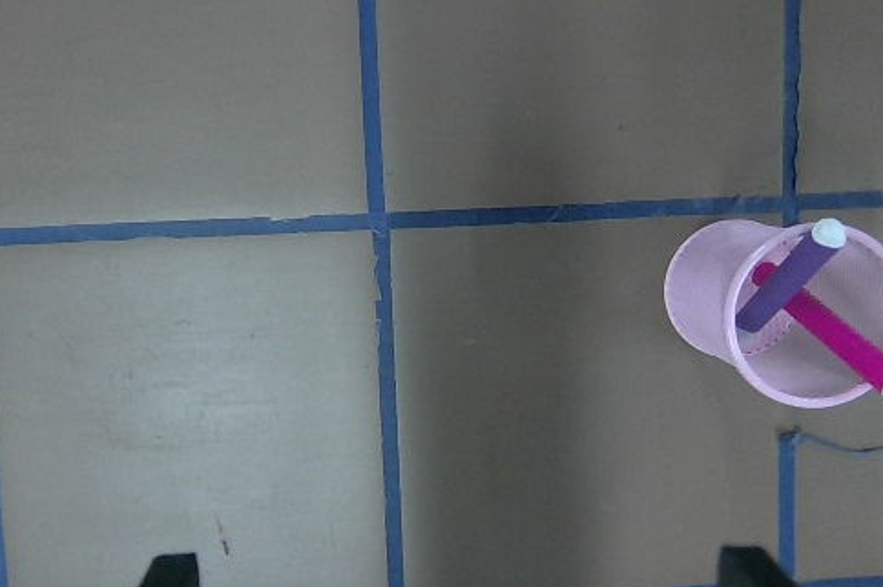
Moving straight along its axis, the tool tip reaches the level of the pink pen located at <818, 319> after 27 centimeters.
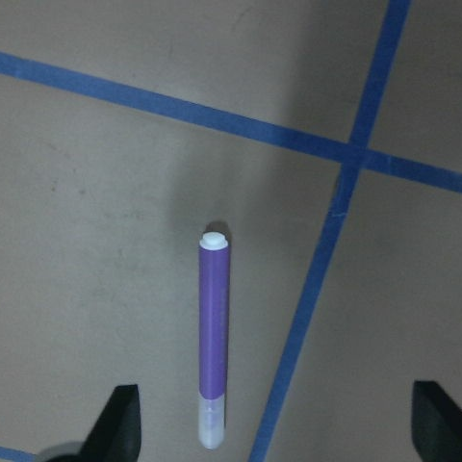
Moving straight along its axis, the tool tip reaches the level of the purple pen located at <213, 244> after 8 centimeters.
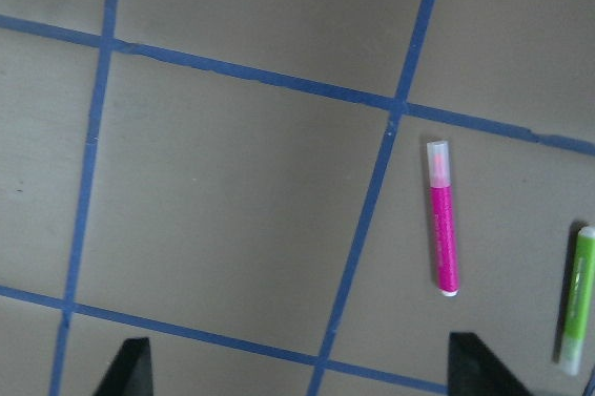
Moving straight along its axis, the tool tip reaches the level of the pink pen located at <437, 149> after 23 centimeters.
